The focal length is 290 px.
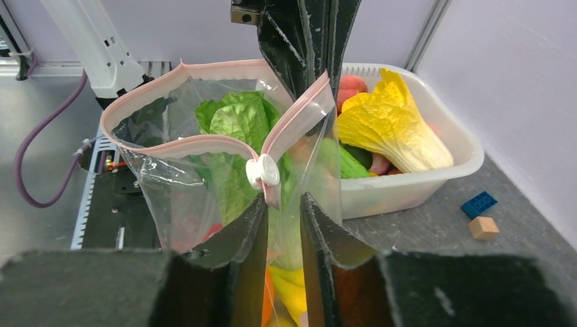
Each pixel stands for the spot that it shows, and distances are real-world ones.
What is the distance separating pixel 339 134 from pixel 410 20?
566mm

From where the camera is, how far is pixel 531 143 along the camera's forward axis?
62.2 cm

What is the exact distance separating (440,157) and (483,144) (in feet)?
1.166

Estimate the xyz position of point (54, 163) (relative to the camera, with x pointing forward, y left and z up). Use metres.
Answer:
(0.503, 0.402, 0.002)

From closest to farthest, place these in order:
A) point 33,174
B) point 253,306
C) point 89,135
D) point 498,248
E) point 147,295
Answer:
point 147,295
point 253,306
point 33,174
point 498,248
point 89,135

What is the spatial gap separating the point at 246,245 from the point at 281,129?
7.2 cm

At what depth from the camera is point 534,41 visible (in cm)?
60.0

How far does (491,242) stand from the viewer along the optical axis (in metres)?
0.524

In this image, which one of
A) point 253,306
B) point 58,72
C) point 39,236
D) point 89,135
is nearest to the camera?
point 253,306

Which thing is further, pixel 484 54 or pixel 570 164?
pixel 484 54

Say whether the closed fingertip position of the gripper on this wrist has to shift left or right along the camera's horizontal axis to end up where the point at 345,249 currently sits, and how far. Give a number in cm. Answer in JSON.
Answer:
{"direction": "right", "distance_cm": 1.7}

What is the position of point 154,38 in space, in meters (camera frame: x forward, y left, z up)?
(0.700, 0.319, 0.302)

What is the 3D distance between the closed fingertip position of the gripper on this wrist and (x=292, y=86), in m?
0.071

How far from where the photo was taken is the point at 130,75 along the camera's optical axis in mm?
424

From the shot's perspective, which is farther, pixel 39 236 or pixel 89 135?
pixel 89 135

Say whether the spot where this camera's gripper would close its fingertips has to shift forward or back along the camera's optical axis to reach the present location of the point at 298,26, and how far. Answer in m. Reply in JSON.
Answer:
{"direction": "forward", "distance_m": 0.020}

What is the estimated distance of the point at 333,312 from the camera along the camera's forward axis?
0.060 meters

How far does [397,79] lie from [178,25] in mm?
529

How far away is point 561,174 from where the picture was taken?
22.62 inches

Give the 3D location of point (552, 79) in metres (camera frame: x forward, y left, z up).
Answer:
(0.575, -0.524, 0.168)

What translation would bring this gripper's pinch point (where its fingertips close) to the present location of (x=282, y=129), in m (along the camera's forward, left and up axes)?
(-0.009, 0.001, 0.033)

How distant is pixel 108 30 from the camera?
38.8 centimetres

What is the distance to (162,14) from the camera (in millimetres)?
665

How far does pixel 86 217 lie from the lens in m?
0.447

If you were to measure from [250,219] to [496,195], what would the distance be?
66.8cm

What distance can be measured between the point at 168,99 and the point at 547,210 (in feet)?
2.395

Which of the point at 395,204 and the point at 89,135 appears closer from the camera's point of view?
the point at 395,204
